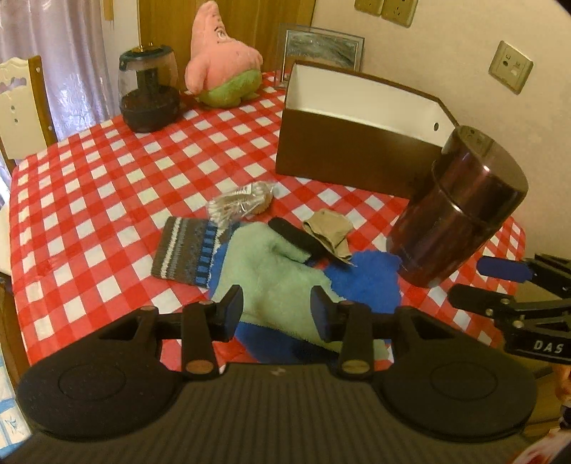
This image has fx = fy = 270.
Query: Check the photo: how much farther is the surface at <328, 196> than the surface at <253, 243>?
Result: Depth difference is 5.7 inches.
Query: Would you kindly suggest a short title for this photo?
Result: Gripper above a cluttered table
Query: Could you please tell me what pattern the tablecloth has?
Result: Red and white checks
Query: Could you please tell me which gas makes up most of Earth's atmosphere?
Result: Nitrogen
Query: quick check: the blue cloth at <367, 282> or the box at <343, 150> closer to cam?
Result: It's the blue cloth.
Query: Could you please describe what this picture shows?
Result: A black gripper is held over a table where several crumpled cloths lie among other items, including an open box, a shiny dark rounded object and a plush-looking pink and green item.
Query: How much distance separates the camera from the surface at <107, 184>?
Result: 14.2 inches or so.
